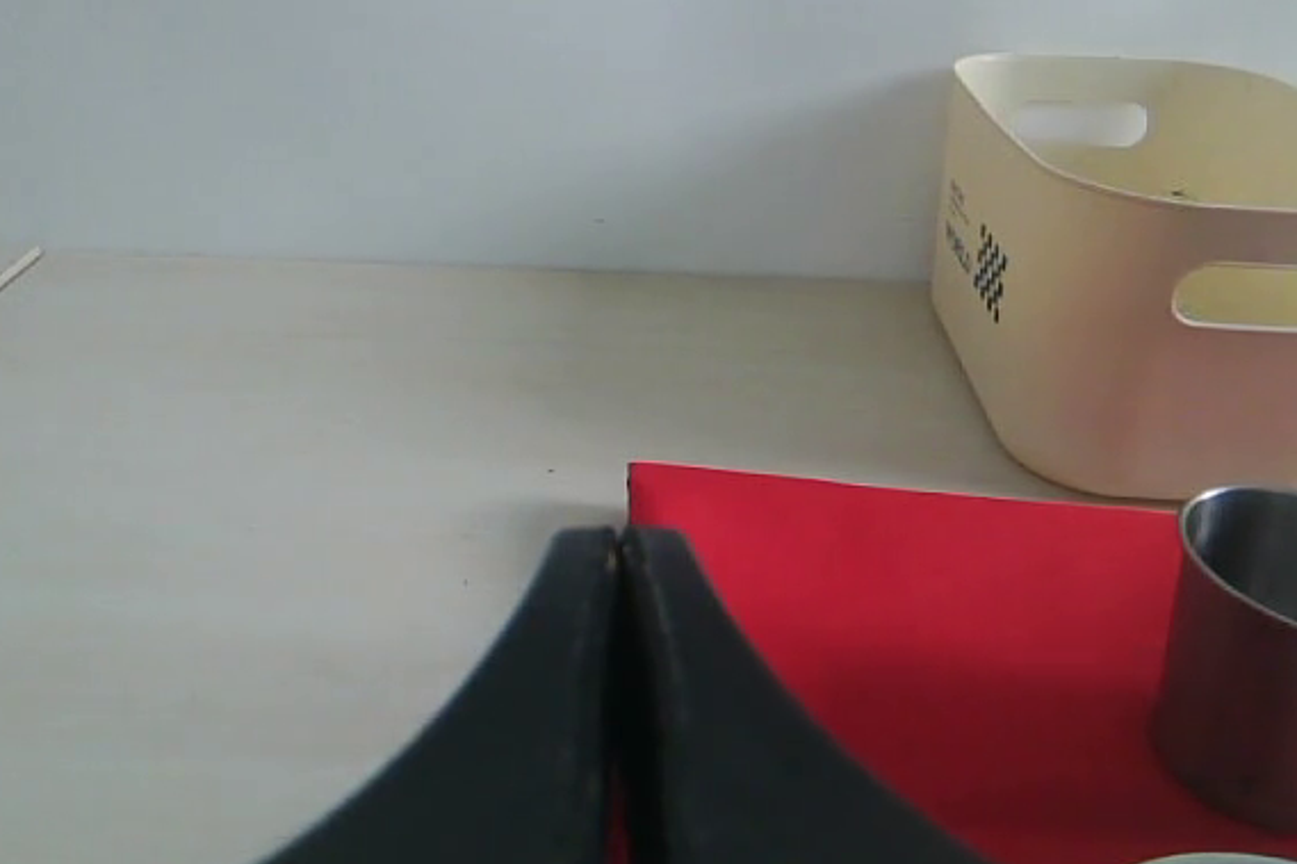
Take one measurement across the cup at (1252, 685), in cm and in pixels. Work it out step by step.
Physical size: about 10.1 cm
Endpoints: (1252, 488), (1252, 824)
Size in pixels = 824 - 488 = 336 px
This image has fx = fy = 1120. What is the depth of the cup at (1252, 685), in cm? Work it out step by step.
Depth = focal length * physical size / size in pixels = 1120 * 10.1 / 336 = 33.7 cm
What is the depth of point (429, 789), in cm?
6.9
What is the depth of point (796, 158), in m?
0.67
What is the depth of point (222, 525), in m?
0.46
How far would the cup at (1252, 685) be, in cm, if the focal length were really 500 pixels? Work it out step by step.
Depth = focal length * physical size / size in pixels = 500 * 10.1 / 336 = 15.0 cm
